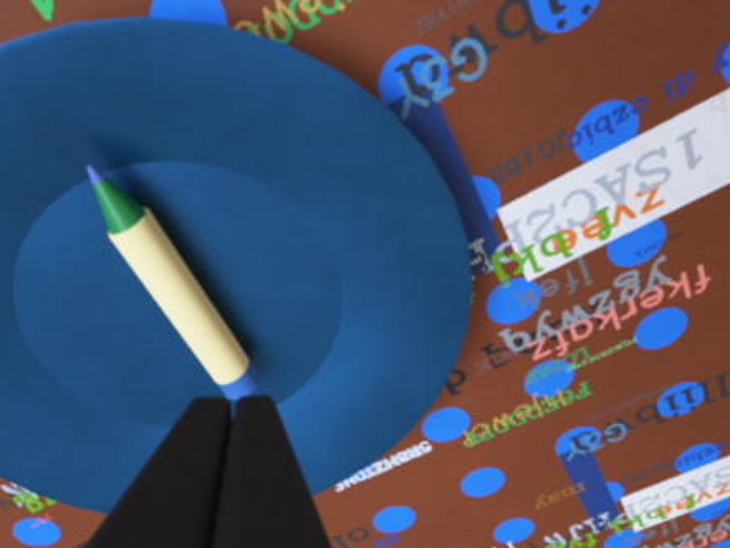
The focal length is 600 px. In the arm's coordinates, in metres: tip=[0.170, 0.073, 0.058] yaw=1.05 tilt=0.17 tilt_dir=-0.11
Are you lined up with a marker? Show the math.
Marker: at (174, 288)
Going straight down, the gripper lands at: (236, 142)
Error right in the image ≈ -0.027 m
Error up in the image ≈ -0.050 m
Image right, in the arm's axes = (cos(yaw), sin(yaw)) = (cos(1.05), sin(1.05)) = (0.498, 0.867)
Image up, in the arm's axes = (-sin(yaw), cos(yaw)) = (-0.867, 0.498)
Move = error right × image right + error up × image up = -0.027 × (0.498, 0.867) + (-0.050) × (-0.867, 0.498) = (0.030, -0.048) m
Target = tip + move = (0.170, 0.073) + (0.030, -0.048) = (0.200, 0.025) m
Length of the move = √(0.030² + (-0.048)²) = 0.057 m
Lined up (within 0.02 m)? 0.057 ≥ 0.02, so no
